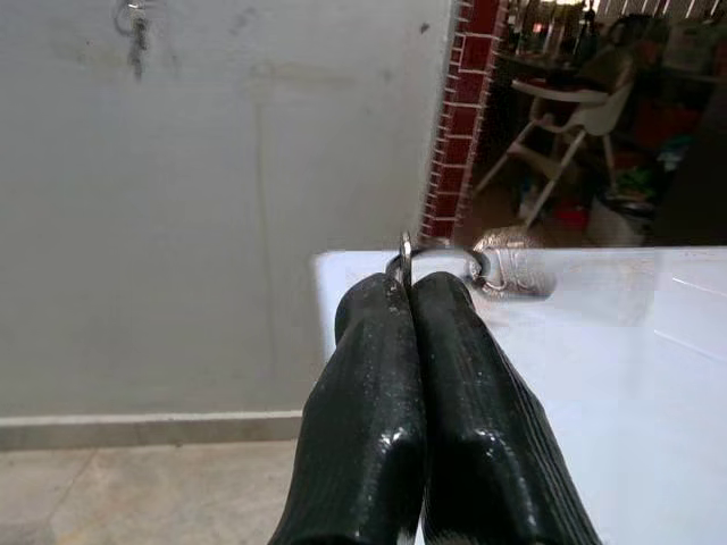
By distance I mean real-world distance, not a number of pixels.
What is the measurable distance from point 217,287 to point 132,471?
46.1 centimetres

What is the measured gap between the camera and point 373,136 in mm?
788

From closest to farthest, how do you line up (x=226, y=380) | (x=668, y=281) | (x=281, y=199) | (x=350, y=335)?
(x=350, y=335)
(x=668, y=281)
(x=281, y=199)
(x=226, y=380)

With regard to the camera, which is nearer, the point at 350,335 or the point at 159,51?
the point at 350,335

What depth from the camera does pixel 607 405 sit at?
28.6 centimetres

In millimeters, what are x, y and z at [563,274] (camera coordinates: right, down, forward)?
(188, 9, 422)

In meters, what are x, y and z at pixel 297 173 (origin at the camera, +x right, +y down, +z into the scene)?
(-0.109, -0.160, 0.810)

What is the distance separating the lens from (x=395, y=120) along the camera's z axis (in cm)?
77.7

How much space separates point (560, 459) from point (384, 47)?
75.2 centimetres

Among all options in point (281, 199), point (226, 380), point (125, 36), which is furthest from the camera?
point (226, 380)

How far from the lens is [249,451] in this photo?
1044 millimetres

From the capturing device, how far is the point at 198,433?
3.398ft

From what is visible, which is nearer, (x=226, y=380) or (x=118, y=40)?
(x=118, y=40)

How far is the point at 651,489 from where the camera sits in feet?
0.774

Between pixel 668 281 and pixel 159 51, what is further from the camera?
pixel 159 51

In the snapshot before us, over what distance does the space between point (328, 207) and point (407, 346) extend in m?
0.785

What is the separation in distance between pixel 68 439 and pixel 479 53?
112.2 cm

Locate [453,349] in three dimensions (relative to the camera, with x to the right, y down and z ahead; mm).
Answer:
(14, 13, 69)

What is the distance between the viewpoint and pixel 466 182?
81.0 centimetres

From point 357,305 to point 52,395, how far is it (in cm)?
111.8

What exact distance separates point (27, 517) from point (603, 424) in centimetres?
107.6

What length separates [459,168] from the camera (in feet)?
2.611

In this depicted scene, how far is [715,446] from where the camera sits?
26.5cm
